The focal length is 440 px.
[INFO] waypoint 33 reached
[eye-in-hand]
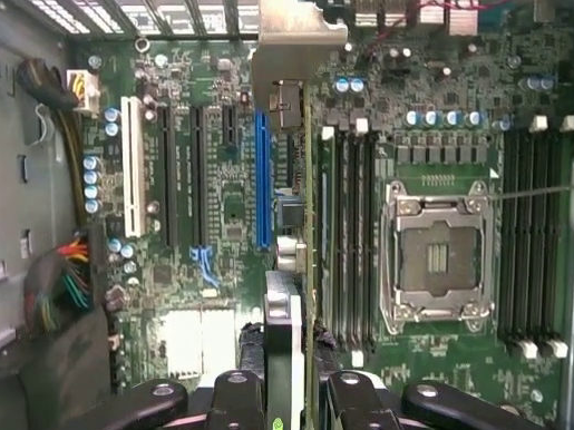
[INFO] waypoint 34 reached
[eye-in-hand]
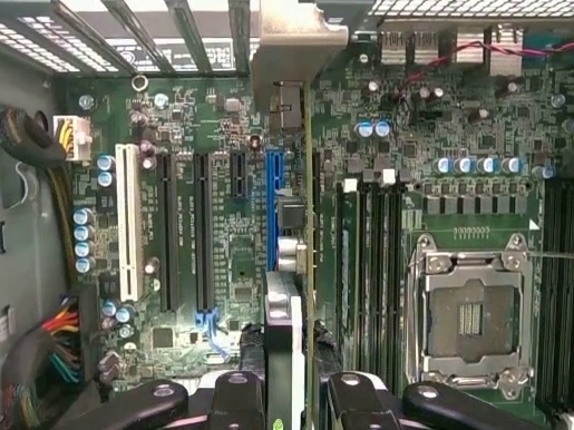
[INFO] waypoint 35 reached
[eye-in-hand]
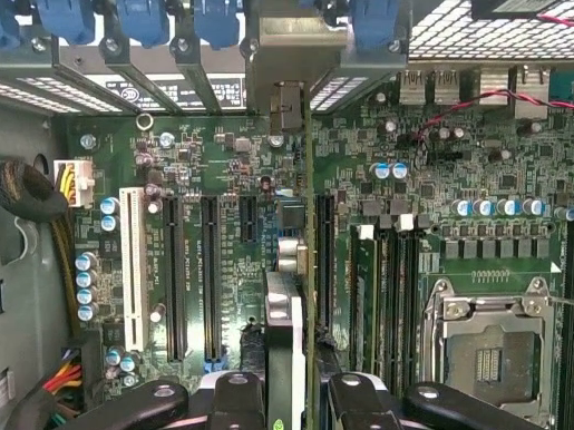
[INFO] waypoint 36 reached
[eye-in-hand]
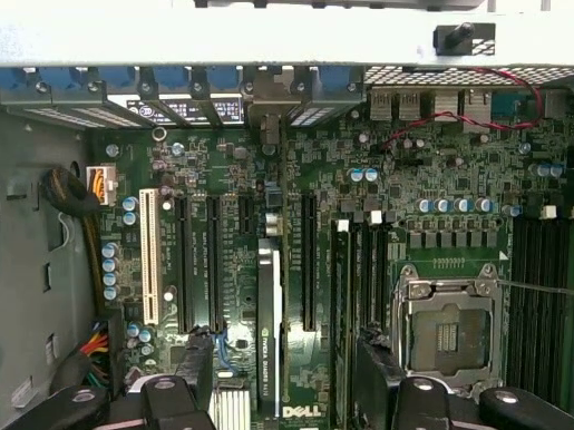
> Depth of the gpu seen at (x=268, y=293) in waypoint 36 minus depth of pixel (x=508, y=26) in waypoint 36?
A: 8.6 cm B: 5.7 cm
A: 8.6 cm
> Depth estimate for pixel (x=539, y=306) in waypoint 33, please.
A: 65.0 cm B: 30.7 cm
B: 30.7 cm
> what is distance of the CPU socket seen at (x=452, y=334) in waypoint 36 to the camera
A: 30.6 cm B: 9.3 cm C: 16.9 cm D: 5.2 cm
A: 30.6 cm
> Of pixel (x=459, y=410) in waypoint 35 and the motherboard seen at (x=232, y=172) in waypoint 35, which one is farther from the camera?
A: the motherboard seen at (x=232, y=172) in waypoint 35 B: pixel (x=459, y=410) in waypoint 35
A: the motherboard seen at (x=232, y=172) in waypoint 35
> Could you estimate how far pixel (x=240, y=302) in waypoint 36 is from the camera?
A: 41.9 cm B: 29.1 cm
B: 29.1 cm
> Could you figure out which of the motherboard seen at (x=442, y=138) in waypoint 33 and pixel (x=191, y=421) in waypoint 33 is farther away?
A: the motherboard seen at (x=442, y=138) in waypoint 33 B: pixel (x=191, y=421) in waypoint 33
A: the motherboard seen at (x=442, y=138) in waypoint 33
